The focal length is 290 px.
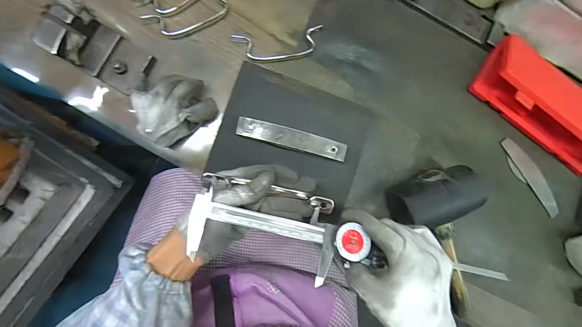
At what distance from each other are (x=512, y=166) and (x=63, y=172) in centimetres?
75.0

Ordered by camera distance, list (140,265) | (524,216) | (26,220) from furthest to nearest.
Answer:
(524,216) → (26,220) → (140,265)

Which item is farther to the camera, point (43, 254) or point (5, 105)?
point (5, 105)

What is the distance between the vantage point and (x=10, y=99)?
0.630m

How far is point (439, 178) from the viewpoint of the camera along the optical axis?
15.30 inches

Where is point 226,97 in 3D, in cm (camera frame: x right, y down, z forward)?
(-9.2, -9.4, 40.7)

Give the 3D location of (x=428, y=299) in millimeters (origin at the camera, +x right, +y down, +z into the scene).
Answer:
(116, 114, 240)

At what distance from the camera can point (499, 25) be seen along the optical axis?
44.7cm

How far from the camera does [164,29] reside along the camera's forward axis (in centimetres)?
38.8

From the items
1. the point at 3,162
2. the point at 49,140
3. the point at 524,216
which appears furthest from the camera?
the point at 49,140

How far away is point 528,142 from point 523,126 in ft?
0.099

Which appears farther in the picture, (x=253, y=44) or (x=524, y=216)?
(x=524, y=216)

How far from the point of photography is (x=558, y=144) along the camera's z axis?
0.465 meters

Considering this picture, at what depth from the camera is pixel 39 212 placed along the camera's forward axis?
0.415 m

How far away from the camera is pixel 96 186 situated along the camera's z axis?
0.536 m

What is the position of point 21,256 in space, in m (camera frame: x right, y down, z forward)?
(-0.429, 0.148, 0.454)

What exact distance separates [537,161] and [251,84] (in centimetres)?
48.5

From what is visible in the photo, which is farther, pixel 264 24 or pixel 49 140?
pixel 49 140

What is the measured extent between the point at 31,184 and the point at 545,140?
2.596 feet

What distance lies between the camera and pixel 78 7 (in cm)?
31.4

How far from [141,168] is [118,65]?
0.798 metres

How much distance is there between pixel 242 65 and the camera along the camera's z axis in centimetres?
40.6

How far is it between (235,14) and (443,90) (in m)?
0.339
